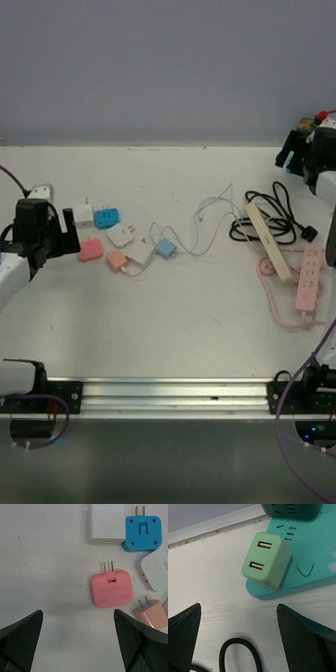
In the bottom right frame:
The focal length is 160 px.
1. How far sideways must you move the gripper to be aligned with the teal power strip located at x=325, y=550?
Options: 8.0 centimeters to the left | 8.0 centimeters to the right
8.0 centimeters to the right
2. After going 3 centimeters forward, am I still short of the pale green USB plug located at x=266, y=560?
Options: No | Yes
No
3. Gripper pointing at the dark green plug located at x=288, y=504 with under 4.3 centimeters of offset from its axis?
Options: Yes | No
No
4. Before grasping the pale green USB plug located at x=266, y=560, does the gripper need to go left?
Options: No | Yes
No
